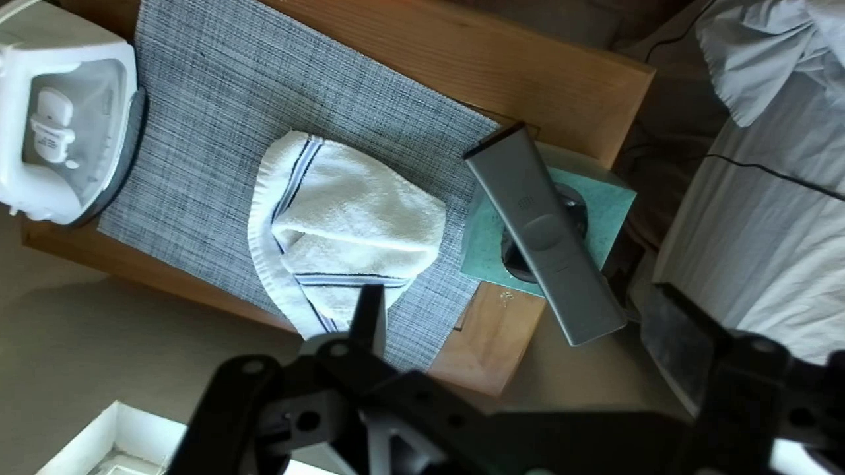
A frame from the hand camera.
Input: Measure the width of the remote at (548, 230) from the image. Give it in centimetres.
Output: 5 centimetres.
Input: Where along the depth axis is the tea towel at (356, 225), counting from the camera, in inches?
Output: 21 inches.
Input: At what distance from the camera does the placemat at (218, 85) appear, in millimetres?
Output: 518 millimetres.
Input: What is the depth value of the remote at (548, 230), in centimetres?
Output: 40 centimetres.
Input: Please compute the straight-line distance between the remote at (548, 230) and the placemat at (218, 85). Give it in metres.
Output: 0.38 metres.
